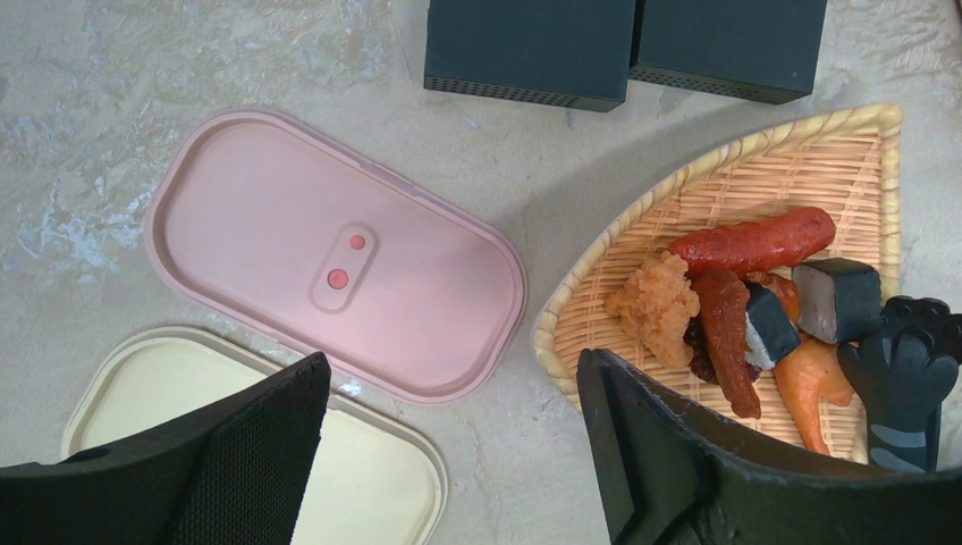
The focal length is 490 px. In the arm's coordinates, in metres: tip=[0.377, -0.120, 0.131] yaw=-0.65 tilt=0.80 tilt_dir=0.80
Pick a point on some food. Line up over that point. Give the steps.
Food: pixel (652, 305)
Going straight down, the gripper lands at: (446, 312)
Gap right in the picture ≈ 0.092 m
Gap up in the picture ≈ 0.008 m
Picture right, in the arm's axes = (cos(yaw), sin(yaw)) = (cos(-0.65), sin(-0.65)) = (0.796, -0.605)
Picture up, in the arm's axes = (-sin(yaw), cos(yaw)) = (0.605, 0.796)
Move = gap right × picture right + gap up × picture up = 0.092 × (0.796, -0.605) + 0.008 × (0.605, 0.796) = (0.078, -0.049) m
Target = tip + move = (0.377, -0.120) + (0.078, -0.049) = (0.455, -0.169) m
Distance to move = √(0.078² + (-0.049)²) = 0.092 m
Lined up already (within 0.02 m)? 0.092 ≥ 0.02, so no
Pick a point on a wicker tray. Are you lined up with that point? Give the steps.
Wicker tray: pixel (819, 161)
Going straight down, the gripper lands at: (446, 312)
Gap right in the picture ≈ 0.197 m
Gap up in the picture ≈ 0.082 m
Picture right, in the arm's axes = (cos(yaw), sin(yaw)) = (cos(-0.65), sin(-0.65)) = (0.796, -0.605)
Picture up, in the arm's axes = (-sin(yaw), cos(yaw)) = (0.605, 0.796)
Move = gap right × picture right + gap up × picture up = 0.197 × (0.796, -0.605) + 0.082 × (0.605, 0.796) = (0.206, -0.054) m
Target = tip + move = (0.377, -0.120) + (0.206, -0.054) = (0.583, -0.174) m
Distance to move = √(0.206² + (-0.054)²) = 0.213 m
Lined up (within 0.02 m)? 0.213 ≥ 0.02, so no
